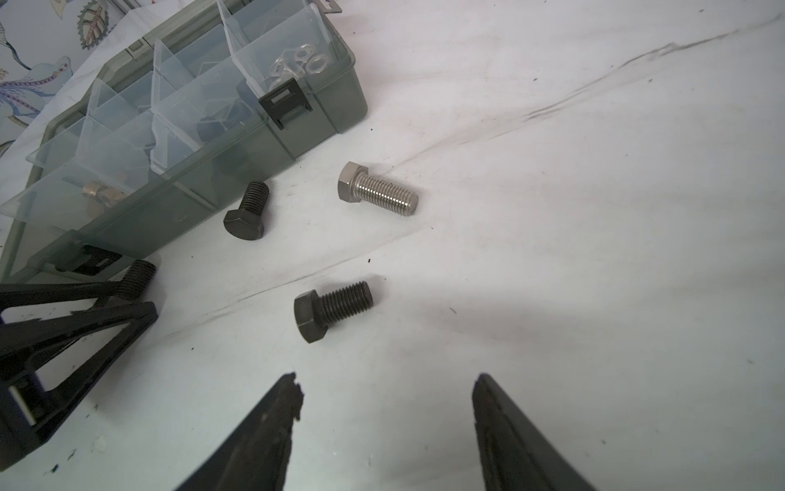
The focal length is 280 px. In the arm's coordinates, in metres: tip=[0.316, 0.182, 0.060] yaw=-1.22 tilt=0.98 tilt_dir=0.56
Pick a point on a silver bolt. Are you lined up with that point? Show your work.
Silver bolt: at (378, 191)
Going straight down, the gripper lands at: (408, 387)
Gap right in the image ≈ -0.010 m
Gap up in the image ≈ 0.101 m
Image right, in the arm's axes = (cos(yaw), sin(yaw)) = (cos(-1.22), sin(-1.22)) = (0.344, -0.939)
Image up, in the arm's axes = (-sin(yaw), cos(yaw)) = (0.939, 0.344)
Move = gap right * image right + gap up * image up = -0.010 * (0.344, -0.939) + 0.101 * (0.939, 0.344) = (0.091, 0.044) m
Target = tip + move = (0.316, 0.182) + (0.091, 0.044) = (0.407, 0.226) m
Distance to move = sqrt(0.091^2 + 0.044^2) = 0.101 m
Lined up (within 0.02 m)? 0.101 >= 0.02, so no
